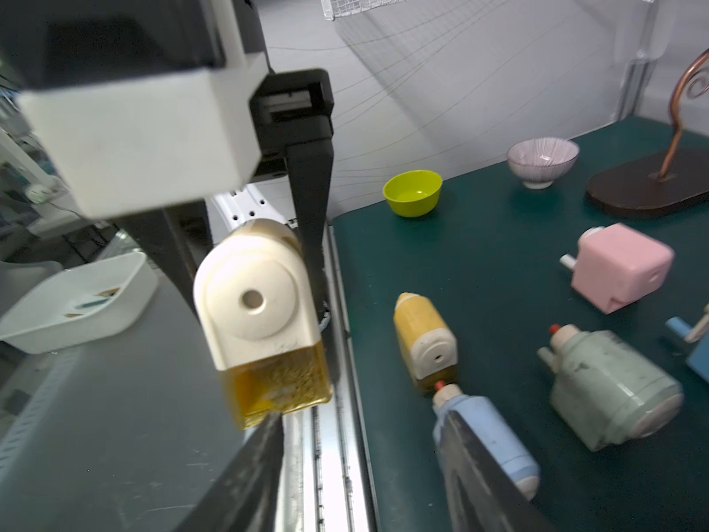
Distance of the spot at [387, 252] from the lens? 21.3 in
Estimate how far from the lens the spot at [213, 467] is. 13.3 in
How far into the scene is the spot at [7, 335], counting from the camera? 20.6 in
